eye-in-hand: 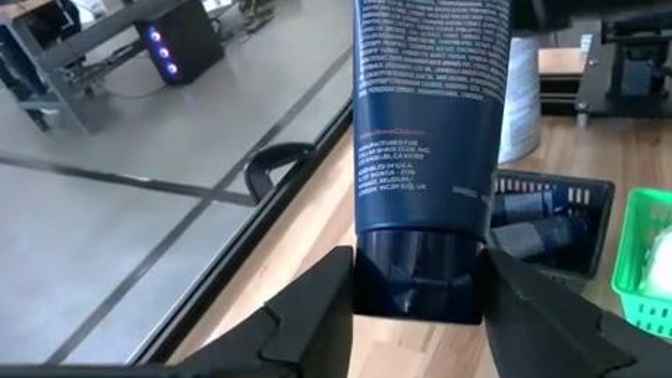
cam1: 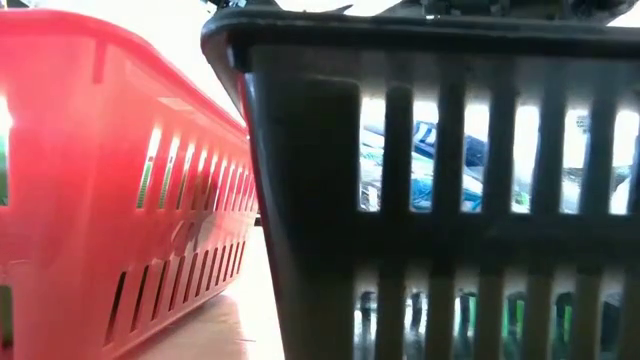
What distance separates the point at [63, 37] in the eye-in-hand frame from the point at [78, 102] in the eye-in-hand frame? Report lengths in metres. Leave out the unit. 0.49
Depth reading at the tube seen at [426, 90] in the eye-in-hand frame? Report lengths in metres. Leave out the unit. 0.10
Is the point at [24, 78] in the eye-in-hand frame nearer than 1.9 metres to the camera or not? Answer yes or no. no
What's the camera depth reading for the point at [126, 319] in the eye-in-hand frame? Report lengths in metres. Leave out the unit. 1.88
